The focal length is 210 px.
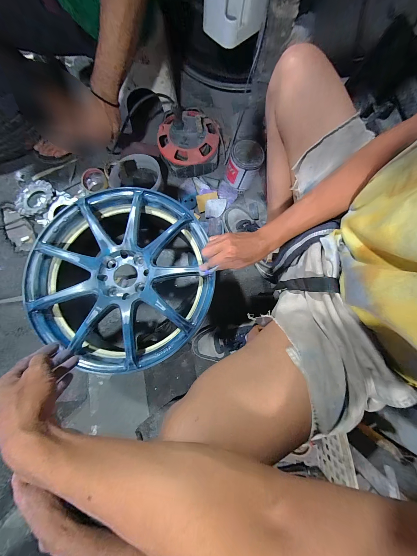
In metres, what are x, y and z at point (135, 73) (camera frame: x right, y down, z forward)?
(-0.212, -0.595, 0.618)

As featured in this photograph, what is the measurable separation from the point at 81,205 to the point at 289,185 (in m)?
0.501

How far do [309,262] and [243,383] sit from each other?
9.06 inches

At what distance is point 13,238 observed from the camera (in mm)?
711

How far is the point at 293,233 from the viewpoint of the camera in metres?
0.403

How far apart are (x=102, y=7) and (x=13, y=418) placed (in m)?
0.650

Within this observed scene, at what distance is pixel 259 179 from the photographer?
757 millimetres

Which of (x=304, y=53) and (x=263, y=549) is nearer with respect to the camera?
(x=263, y=549)

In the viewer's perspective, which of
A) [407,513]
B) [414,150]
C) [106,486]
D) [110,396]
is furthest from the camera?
[110,396]

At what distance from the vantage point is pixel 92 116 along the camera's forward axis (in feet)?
2.425

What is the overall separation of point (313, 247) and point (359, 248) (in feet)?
0.261

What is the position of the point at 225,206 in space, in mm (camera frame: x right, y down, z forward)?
(58, -249, 737)

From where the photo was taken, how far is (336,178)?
0.347m

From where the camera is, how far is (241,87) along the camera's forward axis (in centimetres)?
80.4

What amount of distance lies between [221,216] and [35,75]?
646 mm

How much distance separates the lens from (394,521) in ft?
0.414

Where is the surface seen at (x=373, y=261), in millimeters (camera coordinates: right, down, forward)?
(208, -20, 267)

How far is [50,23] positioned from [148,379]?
2.940 feet

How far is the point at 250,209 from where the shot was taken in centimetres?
75.2

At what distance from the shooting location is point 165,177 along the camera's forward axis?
798 mm

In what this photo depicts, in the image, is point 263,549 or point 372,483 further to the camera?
point 372,483

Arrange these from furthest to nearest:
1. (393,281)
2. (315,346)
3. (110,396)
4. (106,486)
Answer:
1. (110,396)
2. (315,346)
3. (393,281)
4. (106,486)

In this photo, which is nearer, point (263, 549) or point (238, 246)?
point (263, 549)
